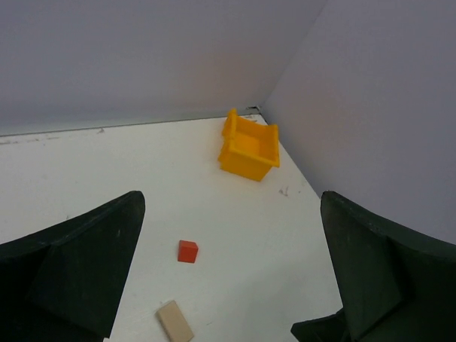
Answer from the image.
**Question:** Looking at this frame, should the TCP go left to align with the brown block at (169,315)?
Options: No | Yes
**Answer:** Yes

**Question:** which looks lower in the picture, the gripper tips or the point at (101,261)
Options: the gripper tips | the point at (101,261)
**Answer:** the point at (101,261)

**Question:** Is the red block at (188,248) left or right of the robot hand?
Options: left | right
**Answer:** left

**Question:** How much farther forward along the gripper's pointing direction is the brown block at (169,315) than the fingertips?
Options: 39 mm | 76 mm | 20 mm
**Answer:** 39 mm

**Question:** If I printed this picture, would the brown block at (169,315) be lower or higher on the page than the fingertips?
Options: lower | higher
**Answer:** lower

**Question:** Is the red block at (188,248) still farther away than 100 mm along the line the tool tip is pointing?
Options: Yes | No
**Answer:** Yes

